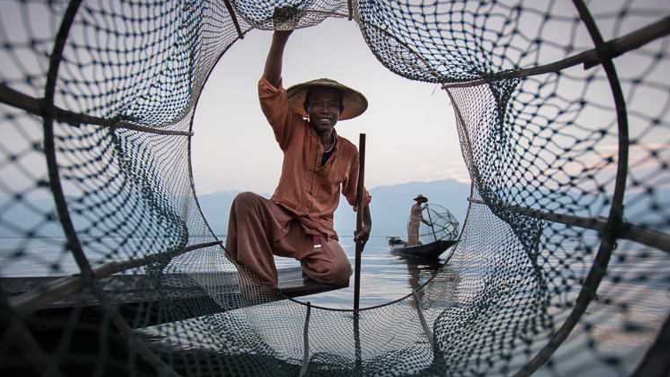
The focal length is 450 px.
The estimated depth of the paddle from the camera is 8.9 feet.
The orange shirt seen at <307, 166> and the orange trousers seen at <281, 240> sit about 1.5 feet from each other.
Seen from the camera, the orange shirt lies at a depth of 8.4 feet.
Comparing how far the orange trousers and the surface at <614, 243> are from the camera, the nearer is the surface at <614, 243>.
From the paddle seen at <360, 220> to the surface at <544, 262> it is 4.2 feet.
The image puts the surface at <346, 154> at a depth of 8.9 feet.
